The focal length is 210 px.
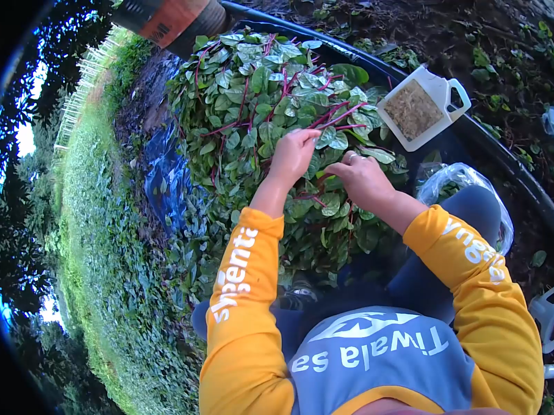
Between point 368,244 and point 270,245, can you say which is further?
point 368,244

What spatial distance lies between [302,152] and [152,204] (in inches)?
54.20

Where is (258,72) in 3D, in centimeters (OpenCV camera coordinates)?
(-7.0, -40.6, 54.8)

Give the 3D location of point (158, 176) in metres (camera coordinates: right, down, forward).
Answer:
(-0.857, -0.210, 1.335)

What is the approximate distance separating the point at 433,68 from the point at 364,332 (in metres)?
0.886

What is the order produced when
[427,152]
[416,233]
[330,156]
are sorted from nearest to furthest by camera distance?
1. [416,233]
2. [330,156]
3. [427,152]

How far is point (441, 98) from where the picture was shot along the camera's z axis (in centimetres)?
41.6

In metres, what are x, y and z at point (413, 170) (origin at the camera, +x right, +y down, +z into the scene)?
(0.462, -0.127, 0.609)

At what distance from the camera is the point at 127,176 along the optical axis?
4.904ft

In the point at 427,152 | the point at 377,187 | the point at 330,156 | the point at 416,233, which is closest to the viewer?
the point at 416,233

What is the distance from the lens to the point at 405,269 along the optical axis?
401 mm

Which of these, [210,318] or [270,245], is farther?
[270,245]

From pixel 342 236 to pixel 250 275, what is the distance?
41.6 centimetres

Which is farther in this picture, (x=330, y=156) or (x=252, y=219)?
(x=330, y=156)

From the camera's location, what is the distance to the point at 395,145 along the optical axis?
0.623 metres

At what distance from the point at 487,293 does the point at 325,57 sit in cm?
93.7

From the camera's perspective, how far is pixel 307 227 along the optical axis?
664 mm

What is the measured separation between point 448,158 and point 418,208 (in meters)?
0.451

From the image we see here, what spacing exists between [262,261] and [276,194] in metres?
0.116

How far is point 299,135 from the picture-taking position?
39.0 cm

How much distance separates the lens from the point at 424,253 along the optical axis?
27.6 cm

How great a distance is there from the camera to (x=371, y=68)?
2.024 feet

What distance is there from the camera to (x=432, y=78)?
407mm
